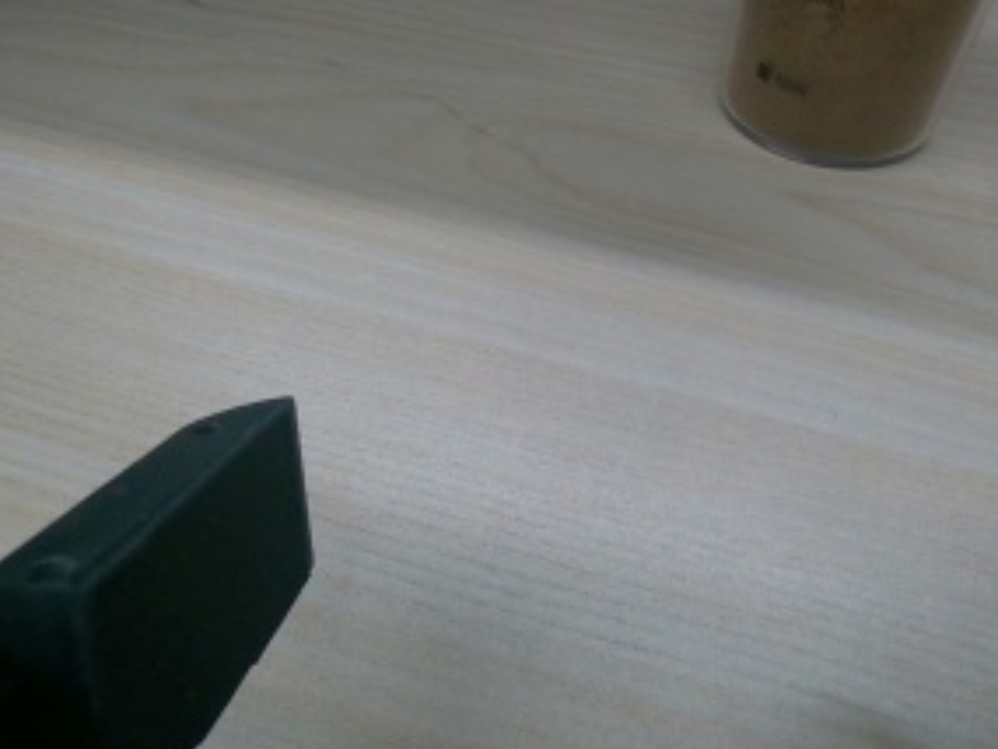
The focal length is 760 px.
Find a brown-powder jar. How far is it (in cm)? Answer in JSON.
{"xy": [859, 19], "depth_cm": 17.8}
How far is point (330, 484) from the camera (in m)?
0.136
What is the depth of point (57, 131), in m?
0.199
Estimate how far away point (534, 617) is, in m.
0.121
